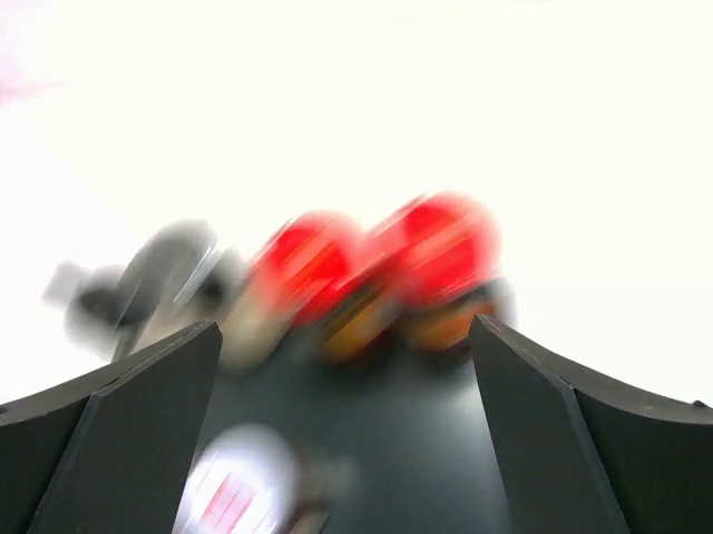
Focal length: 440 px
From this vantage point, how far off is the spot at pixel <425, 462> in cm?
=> I'd say 32.0 cm.
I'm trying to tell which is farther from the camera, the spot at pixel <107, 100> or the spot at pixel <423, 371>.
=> I'd go with the spot at pixel <107, 100>.
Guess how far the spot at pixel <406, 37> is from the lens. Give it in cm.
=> The spot at pixel <406, 37> sits about 53.9 cm away.
